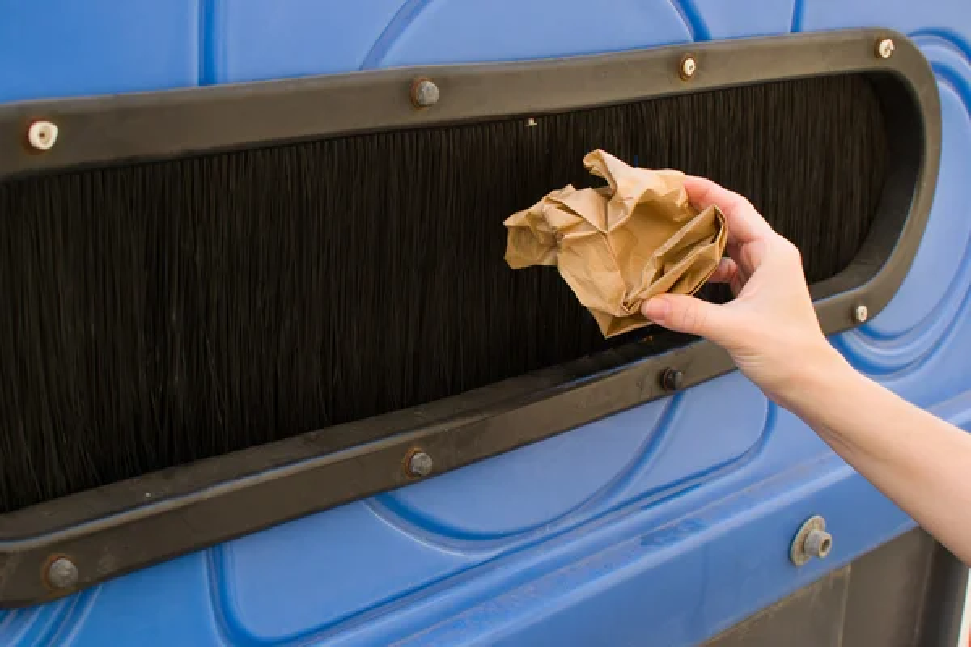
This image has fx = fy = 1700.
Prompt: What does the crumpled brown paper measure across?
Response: 13.5 cm

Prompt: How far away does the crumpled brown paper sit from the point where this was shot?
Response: 106.4 cm

